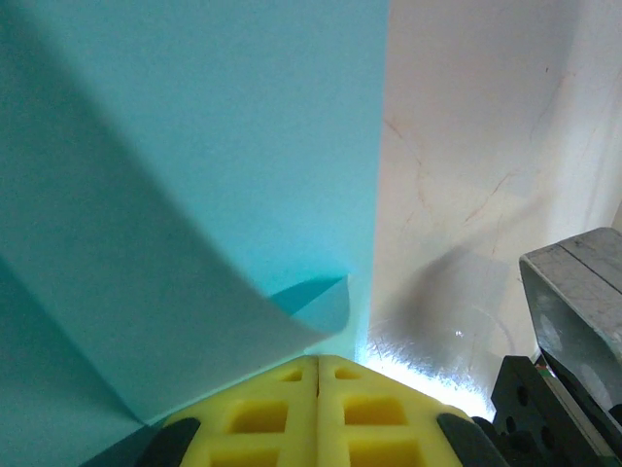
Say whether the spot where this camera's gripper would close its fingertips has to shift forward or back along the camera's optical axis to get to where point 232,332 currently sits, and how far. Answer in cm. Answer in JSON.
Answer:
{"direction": "back", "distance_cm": 2.3}

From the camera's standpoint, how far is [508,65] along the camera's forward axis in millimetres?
119

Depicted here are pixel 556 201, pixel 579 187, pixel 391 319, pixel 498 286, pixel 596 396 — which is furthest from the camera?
pixel 579 187

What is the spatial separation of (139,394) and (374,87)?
0.070 meters

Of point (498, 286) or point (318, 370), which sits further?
point (498, 286)

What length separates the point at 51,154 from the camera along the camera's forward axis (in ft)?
0.139

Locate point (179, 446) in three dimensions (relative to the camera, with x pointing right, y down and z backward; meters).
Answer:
(-0.020, 0.032, -0.057)

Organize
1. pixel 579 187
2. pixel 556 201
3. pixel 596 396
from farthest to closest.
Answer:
pixel 579 187
pixel 556 201
pixel 596 396

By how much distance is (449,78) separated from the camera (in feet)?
0.315

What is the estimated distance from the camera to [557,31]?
5.47 inches

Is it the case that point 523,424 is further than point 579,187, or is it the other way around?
point 579,187

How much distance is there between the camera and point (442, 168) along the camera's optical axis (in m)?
0.109

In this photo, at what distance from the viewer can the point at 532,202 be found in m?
0.188

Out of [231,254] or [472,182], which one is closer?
[231,254]

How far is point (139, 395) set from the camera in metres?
0.061

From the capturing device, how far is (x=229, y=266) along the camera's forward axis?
0.065 meters

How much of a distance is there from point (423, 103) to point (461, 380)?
163 mm

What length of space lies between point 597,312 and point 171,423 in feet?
0.278

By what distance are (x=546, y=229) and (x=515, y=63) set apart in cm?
14.3

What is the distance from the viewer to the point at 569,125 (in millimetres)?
191

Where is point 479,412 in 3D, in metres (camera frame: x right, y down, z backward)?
(0.117, 0.125, -0.264)

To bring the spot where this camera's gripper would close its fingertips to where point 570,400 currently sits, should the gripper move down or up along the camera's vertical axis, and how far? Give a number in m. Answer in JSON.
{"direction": "down", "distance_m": 0.020}

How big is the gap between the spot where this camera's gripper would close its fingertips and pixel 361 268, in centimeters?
2.8

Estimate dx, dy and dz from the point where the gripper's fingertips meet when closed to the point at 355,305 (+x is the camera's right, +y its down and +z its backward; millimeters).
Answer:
(10, -16, -5)

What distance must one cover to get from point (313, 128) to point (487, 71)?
0.233 feet

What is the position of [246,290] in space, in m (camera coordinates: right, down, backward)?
(-0.012, 0.010, -0.070)
